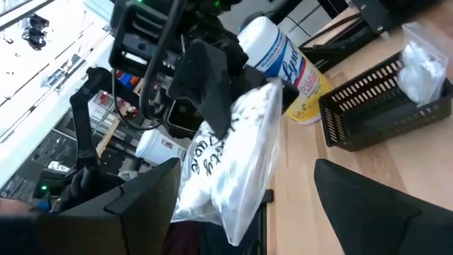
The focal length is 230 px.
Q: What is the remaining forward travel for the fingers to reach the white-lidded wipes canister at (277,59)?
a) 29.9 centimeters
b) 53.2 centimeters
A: a
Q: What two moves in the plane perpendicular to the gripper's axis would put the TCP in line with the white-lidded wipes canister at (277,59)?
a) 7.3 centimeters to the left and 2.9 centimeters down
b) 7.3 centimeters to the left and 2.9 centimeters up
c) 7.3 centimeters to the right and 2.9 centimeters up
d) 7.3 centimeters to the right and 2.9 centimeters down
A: c
